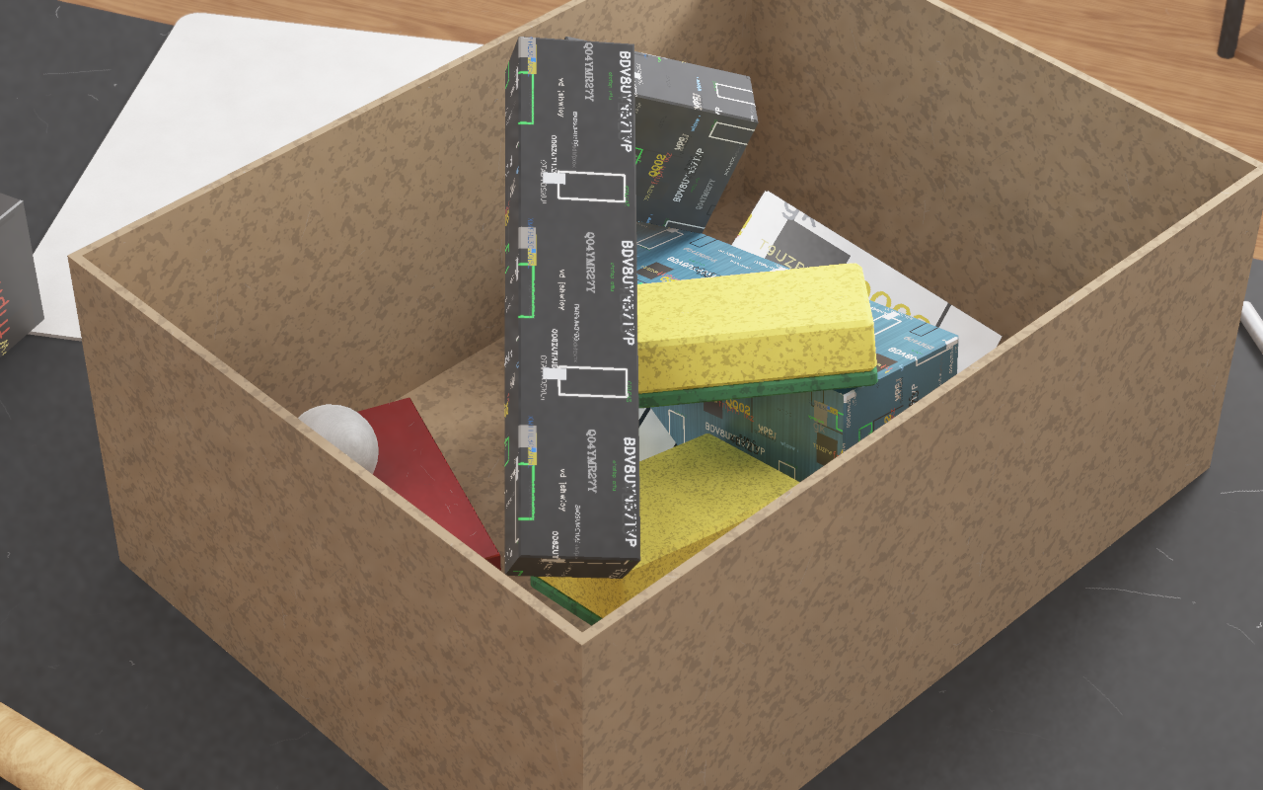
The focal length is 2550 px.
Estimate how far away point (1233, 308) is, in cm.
111.5
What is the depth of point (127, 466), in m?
1.076
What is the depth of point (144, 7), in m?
2.746
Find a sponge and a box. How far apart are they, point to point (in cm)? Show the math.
Sponge: at (755, 336), depth ~ 99.4 cm
Box: at (570, 311), depth ~ 95.8 cm
Gap across the image ~ 7.2 cm
Depth gap = 99.4 - 95.8 = 3.6 cm
Straight-line distance = sqrt(gap across the image**2 + depth gap**2) = sqrt(7.2**2 + 3.6**2) = 8.0 cm
